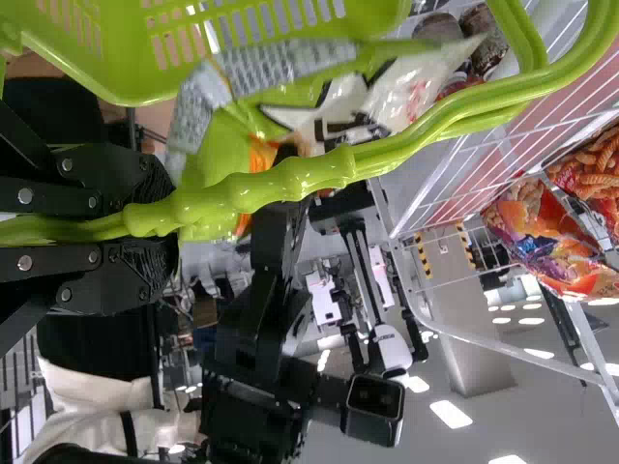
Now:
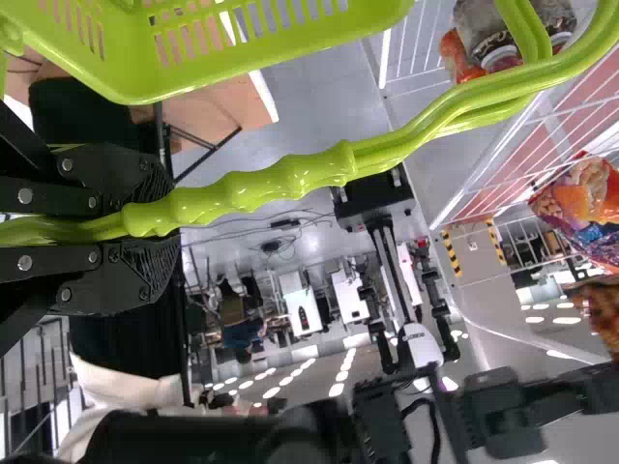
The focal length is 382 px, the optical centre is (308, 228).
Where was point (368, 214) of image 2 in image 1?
[341, 217]
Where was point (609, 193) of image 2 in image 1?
[542, 210]
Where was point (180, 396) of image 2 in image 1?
[151, 400]
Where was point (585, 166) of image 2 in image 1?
[523, 184]
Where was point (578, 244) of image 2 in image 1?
[517, 254]
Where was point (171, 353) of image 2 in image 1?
[142, 356]
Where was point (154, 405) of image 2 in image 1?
[127, 408]
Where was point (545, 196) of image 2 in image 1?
[492, 209]
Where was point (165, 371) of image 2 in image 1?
[138, 373]
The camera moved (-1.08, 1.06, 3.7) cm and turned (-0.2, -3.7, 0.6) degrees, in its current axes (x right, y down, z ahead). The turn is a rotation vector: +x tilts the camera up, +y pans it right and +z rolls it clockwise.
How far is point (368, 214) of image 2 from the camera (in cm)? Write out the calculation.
Same point in image 1: (341, 217)
Lens distortion: small
With the camera's turn undone = (341, 217) rotated by (0.2, 3.7, -0.6) degrees = (366, 215)
Shift in x = 366 - 368 = -2 px, too small to triangulate
Depth ≈ 262.9 cm
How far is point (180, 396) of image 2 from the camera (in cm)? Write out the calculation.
Same point in image 1: (151, 400)
Lens distortion: small
With the camera's turn undone = (151, 400) rotated by (0.2, 3.7, -0.6) degrees = (181, 396)
Shift in x = 181 - 180 = 1 px, too small to triangulate
Depth ≈ 107.6 cm
